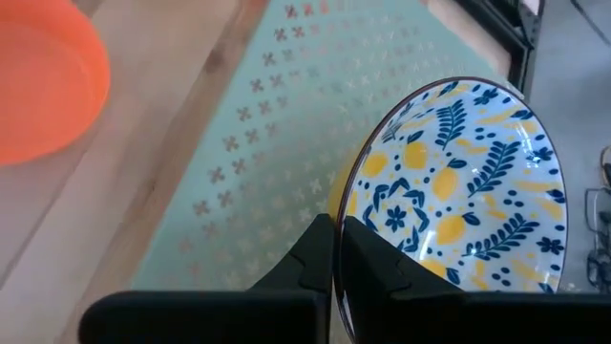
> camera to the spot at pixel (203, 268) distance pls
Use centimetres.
13.2 centimetres, roughly.
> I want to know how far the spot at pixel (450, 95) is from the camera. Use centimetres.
The spot at pixel (450, 95) sits about 12.4 centimetres away.
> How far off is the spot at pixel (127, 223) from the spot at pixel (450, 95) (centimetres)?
Straight line: 23.7 centimetres.
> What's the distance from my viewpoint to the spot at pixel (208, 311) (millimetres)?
Estimated at 35 millimetres.
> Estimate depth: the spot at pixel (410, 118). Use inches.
The spot at pixel (410, 118) sits about 5.1 inches away.
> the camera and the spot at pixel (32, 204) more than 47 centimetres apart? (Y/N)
N
